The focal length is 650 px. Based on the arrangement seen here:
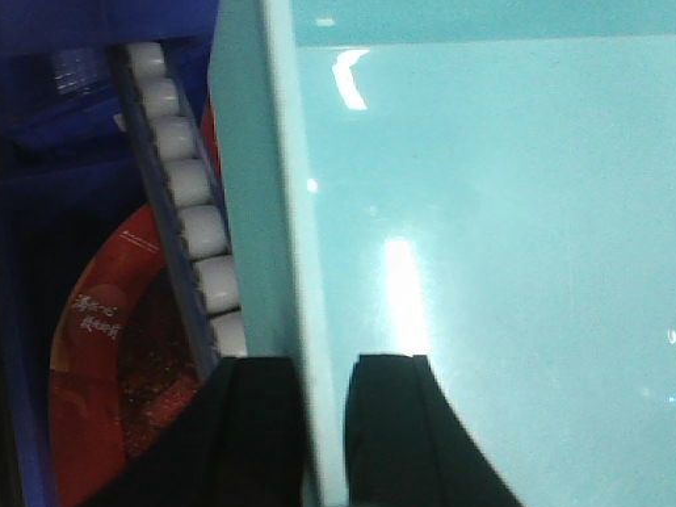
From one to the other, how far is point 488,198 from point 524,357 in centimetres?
5.5

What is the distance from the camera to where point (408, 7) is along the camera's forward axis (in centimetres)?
20.7

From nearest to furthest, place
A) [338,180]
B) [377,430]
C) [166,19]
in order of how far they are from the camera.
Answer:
[377,430] → [338,180] → [166,19]

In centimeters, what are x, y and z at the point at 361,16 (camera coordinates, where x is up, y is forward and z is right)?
(7.7, 20.8, 0.8)

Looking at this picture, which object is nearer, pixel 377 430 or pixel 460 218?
pixel 377 430

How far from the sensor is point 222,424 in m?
0.09

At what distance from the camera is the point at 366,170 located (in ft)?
0.72

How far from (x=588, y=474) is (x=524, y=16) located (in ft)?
0.51

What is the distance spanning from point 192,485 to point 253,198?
8.4 cm

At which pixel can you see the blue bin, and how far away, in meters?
(512, 214), 0.229 meters

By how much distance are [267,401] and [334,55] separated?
153 mm

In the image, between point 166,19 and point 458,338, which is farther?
point 166,19

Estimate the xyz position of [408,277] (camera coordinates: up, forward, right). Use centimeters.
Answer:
(-0.8, 21.6, 2.3)

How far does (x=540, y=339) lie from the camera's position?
0.23 m

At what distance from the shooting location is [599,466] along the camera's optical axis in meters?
0.22

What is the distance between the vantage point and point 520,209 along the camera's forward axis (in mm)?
231

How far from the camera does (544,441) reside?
0.22 metres

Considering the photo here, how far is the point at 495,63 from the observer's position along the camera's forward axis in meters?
0.24
